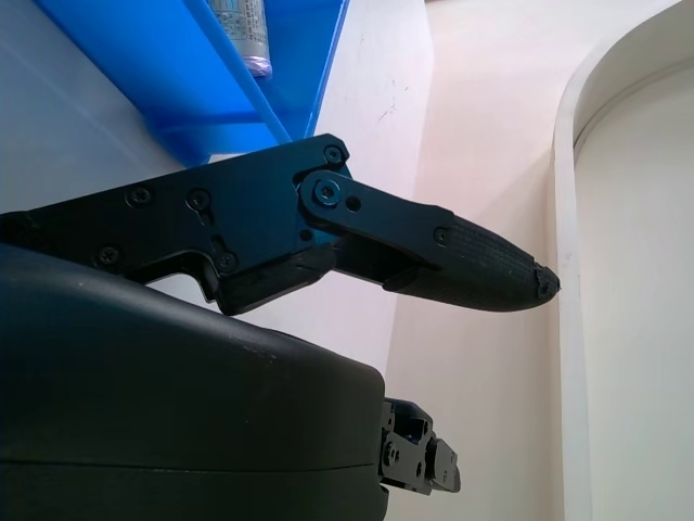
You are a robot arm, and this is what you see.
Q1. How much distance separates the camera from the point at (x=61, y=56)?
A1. ~169 mm

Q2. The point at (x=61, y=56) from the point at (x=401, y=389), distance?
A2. ~503 mm

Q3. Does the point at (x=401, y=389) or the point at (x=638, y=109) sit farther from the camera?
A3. the point at (x=638, y=109)

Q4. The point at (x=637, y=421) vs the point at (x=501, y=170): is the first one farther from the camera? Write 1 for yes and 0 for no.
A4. 0

